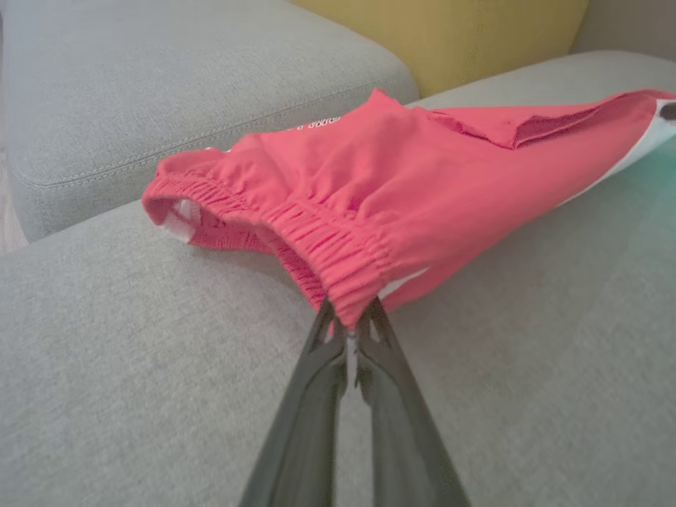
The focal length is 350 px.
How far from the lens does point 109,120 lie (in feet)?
1.27

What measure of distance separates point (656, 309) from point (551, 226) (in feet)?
0.23

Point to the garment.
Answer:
(393, 190)

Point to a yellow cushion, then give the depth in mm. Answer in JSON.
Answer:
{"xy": [477, 35], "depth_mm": 495}

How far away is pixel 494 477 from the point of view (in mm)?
125

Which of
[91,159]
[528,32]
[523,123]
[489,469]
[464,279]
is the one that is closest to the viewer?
[489,469]

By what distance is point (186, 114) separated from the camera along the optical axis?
1.323 feet

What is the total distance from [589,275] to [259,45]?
506 mm

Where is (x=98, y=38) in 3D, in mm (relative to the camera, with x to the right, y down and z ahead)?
(-369, -331, 535)

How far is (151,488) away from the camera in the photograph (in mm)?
128

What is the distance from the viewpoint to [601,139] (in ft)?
0.75

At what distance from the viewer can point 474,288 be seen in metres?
0.18

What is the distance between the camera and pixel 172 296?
0.19 metres

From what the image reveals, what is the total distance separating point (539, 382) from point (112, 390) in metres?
0.19

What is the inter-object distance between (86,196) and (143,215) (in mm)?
164

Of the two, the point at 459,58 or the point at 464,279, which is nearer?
the point at 464,279

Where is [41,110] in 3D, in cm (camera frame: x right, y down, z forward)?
(-35.5, -17.2, 41.4)

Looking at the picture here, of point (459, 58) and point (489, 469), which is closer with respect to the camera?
point (489, 469)

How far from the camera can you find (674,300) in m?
0.17
